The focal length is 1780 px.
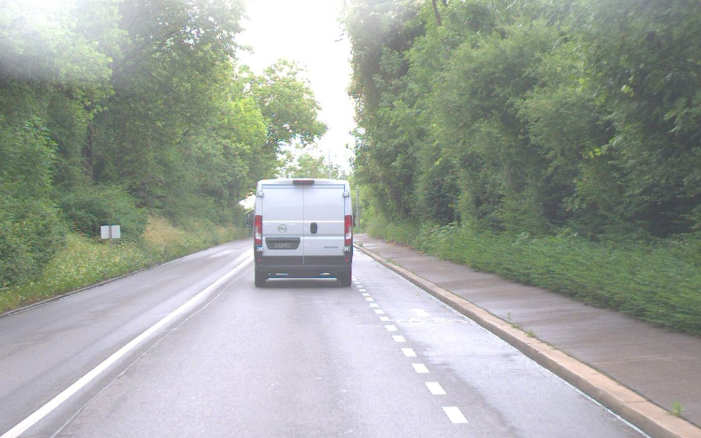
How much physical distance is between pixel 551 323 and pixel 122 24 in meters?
45.4

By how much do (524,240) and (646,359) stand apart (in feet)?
71.5

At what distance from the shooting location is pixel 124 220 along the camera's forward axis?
183 feet

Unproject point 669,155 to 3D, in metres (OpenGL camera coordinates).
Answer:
(4.46, 0.88, -24.88)

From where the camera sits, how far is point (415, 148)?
222 feet

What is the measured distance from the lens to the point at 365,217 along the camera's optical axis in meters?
35.5

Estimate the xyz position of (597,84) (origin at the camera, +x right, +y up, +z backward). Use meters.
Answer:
(3.37, 1.82, -24.28)

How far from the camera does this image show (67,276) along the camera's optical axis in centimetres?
3719

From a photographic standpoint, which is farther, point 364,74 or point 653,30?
point 364,74

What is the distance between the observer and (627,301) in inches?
885

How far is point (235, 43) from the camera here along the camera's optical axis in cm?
7895

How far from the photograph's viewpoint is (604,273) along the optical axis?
79.9ft

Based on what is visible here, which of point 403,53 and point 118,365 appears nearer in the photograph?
point 118,365

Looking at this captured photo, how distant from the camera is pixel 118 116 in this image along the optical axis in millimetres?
72844

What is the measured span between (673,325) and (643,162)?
6.83m

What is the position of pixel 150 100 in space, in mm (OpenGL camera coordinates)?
(-8461, 5009, -75128)

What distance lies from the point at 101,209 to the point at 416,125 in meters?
10.8

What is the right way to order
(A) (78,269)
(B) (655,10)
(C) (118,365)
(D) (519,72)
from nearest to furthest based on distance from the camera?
1. (C) (118,365)
2. (B) (655,10)
3. (D) (519,72)
4. (A) (78,269)

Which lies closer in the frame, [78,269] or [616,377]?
[616,377]

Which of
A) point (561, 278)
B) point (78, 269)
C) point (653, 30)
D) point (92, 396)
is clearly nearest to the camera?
point (92, 396)

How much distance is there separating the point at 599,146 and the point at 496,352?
40.2 feet

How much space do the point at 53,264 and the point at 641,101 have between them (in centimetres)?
1683

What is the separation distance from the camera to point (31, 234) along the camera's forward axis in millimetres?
33951
